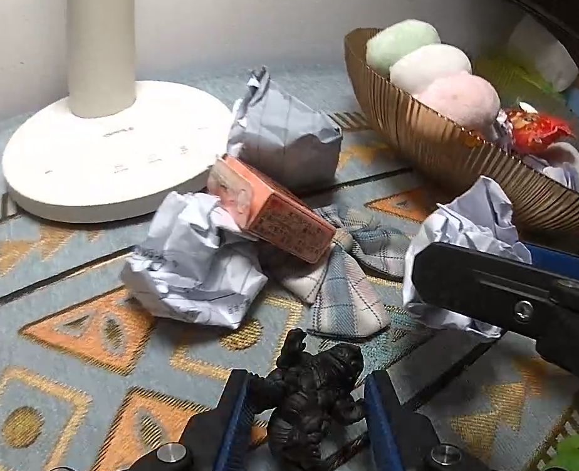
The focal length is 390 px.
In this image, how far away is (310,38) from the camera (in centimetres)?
36.8

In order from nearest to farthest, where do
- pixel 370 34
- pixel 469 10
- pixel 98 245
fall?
pixel 98 245
pixel 370 34
pixel 469 10

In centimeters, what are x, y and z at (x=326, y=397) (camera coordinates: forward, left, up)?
(10.8, -1.1, -4.9)

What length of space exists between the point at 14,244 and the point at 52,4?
7.56 inches

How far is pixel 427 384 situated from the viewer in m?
0.15

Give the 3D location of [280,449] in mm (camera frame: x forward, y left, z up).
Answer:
(100, 3, -62)

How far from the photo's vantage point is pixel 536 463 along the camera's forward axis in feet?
0.41

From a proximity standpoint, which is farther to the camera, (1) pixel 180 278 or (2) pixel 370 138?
(2) pixel 370 138

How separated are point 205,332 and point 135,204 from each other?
3.01 inches

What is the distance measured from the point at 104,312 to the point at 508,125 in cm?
24.6

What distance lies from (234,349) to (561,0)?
555 millimetres

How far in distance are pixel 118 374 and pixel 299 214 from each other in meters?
0.10

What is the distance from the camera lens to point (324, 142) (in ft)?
0.61

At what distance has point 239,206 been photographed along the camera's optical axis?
15.0cm

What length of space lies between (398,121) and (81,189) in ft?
0.58

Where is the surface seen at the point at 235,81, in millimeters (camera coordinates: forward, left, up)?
(335, 50, 143)

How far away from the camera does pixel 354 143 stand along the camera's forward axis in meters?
0.29

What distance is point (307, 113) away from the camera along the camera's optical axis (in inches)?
7.47

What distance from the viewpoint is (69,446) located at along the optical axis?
107mm

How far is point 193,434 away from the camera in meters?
0.08

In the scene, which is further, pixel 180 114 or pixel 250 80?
pixel 180 114

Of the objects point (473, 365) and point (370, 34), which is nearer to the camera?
point (473, 365)

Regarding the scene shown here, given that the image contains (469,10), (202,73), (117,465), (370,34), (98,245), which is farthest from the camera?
(469,10)
